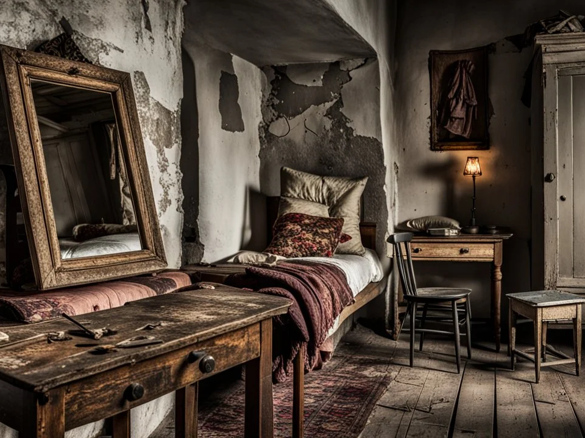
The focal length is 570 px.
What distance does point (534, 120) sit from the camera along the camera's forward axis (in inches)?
191

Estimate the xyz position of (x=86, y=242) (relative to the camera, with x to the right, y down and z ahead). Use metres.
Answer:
(-0.83, 0.09, 2.28)

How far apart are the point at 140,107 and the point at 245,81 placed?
210 centimetres

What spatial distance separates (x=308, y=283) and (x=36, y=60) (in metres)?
1.68

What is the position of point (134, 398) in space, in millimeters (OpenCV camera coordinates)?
(-413, 469, 1480)

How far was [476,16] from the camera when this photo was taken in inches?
206

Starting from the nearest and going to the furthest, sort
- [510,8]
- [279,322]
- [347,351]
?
1. [279,322]
2. [347,351]
3. [510,8]

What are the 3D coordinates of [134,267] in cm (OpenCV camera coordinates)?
(-69, 21, 246)

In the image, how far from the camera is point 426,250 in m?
4.64

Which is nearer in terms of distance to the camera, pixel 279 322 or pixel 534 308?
pixel 279 322

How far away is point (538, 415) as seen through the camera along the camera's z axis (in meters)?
3.07

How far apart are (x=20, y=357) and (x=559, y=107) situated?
4269mm

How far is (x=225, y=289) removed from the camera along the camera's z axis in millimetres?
2445

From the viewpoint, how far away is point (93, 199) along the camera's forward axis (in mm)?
2354

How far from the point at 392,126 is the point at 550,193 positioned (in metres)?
1.51

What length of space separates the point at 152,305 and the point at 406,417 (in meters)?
1.64

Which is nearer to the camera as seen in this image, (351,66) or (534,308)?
(534,308)

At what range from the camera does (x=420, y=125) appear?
5394 mm

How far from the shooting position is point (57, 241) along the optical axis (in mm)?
2092

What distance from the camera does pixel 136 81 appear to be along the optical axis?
9.28ft

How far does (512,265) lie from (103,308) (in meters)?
4.09

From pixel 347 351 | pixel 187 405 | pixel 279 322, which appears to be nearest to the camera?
pixel 187 405

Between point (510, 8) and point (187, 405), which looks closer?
point (187, 405)
